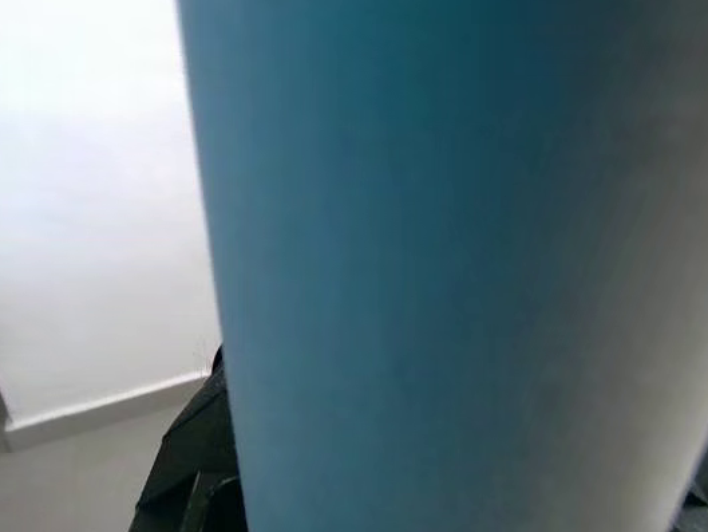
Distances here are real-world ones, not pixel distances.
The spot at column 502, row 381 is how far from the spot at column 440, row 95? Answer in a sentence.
The estimated distance from the spot at column 502, row 381 to the spot at column 440, row 95 is 2.6 centimetres.
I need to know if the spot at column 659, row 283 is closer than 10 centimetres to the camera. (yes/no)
Yes.
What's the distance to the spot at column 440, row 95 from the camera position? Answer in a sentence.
Looking through the camera, the spot at column 440, row 95 is about 4.0 centimetres away.
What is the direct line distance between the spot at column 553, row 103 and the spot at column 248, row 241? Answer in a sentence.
Taking depth into account, the spot at column 553, row 103 and the spot at column 248, row 241 are 2.8 centimetres apart.
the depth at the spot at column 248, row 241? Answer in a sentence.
Seen from the camera, the spot at column 248, row 241 lies at a depth of 5.0 centimetres.
